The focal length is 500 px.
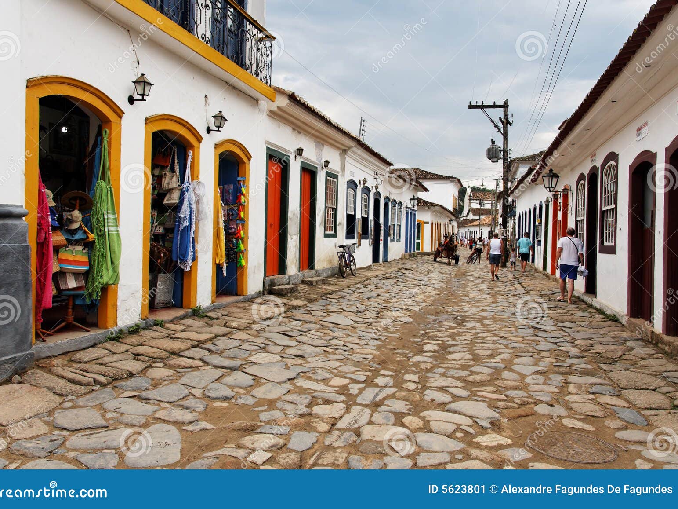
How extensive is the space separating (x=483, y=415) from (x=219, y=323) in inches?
161

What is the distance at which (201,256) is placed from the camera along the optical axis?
768 centimetres

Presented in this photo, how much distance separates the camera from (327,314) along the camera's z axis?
857 cm

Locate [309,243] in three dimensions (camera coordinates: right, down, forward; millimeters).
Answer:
(-721, -263, 12407)

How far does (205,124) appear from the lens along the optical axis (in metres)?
7.60

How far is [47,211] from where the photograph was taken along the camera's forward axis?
492 cm

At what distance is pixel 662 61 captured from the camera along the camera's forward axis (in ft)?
19.6

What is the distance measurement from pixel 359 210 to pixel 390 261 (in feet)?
21.2

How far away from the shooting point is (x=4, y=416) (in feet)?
12.0

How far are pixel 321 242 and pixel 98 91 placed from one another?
7.89 m

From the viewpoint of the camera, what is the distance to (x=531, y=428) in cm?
400

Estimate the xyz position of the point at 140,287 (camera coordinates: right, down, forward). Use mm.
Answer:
(-2517, 417, 6307)

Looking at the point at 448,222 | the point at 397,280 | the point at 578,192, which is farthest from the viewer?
the point at 448,222

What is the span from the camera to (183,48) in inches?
262

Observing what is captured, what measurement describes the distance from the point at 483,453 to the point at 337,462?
103cm

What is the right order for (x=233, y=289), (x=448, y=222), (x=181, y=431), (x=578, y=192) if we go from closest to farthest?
(x=181, y=431), (x=233, y=289), (x=578, y=192), (x=448, y=222)

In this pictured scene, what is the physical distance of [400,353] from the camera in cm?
656

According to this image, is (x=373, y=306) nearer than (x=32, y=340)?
No

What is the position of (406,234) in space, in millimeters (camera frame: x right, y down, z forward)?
(3720, -1089, 27524)

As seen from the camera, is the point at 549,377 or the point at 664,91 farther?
the point at 664,91

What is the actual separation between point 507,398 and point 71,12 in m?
5.83

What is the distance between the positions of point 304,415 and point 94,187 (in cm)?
363

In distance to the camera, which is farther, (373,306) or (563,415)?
(373,306)
